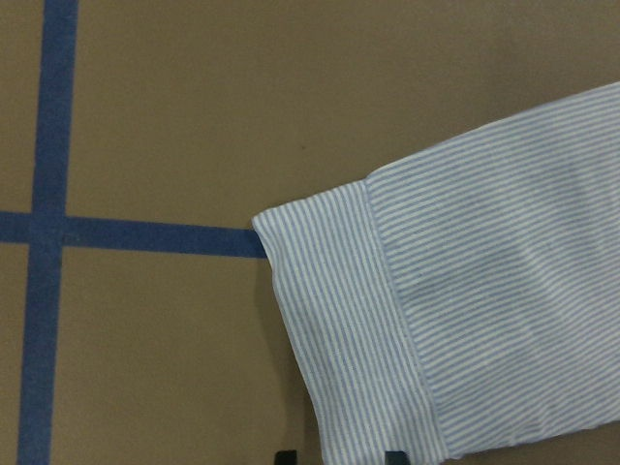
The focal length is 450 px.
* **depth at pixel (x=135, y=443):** 15.5 cm
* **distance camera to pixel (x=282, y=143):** 16.1 cm
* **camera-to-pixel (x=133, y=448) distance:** 15.5 cm
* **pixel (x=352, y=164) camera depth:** 16.7 cm
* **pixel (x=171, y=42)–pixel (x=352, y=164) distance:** 7.5 cm
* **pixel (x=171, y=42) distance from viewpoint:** 15.1 cm
